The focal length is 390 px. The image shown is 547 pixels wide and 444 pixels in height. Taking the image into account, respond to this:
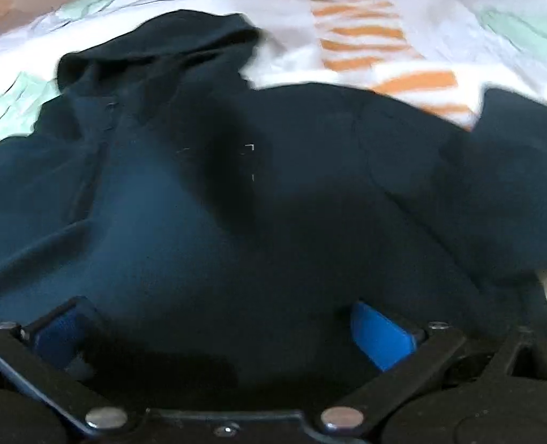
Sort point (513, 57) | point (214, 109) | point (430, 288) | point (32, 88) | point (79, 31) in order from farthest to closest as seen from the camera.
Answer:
point (79, 31), point (32, 88), point (513, 57), point (214, 109), point (430, 288)

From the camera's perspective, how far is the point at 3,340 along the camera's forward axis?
0.237 feet

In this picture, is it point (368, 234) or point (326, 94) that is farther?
point (326, 94)

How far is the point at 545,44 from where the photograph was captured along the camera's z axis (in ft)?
1.126

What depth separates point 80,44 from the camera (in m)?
0.450

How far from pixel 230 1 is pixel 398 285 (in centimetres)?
45.3

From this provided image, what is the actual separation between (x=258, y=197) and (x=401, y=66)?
21.0 centimetres

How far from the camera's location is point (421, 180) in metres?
0.206

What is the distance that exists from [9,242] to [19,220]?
0.019m

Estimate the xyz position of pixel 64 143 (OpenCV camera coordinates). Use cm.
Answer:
(-16.5, -6.3, 27.9)

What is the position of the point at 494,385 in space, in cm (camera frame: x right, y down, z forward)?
(4.3, 3.1, 6.2)

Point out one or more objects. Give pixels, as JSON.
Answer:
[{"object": "sweatshirt", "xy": [195, 206]}]

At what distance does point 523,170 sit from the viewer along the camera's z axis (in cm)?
16.4

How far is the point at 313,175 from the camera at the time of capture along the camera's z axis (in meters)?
0.218

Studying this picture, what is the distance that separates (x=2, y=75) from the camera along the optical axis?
1.427 feet

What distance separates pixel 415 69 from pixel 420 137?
0.378 feet

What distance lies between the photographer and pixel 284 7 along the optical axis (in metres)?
0.453

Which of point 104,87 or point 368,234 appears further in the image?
point 104,87
